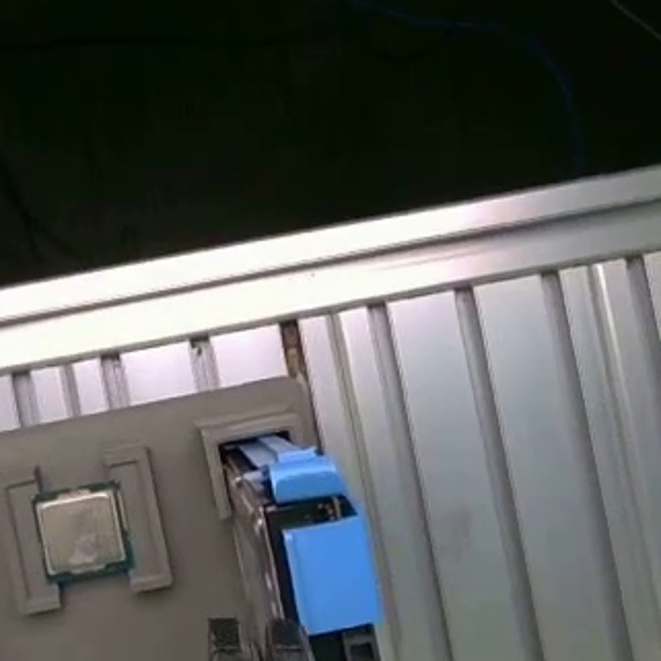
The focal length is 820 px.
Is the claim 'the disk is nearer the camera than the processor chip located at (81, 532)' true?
yes
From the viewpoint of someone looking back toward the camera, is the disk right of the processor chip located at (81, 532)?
no
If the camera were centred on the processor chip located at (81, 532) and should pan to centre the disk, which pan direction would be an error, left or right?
left
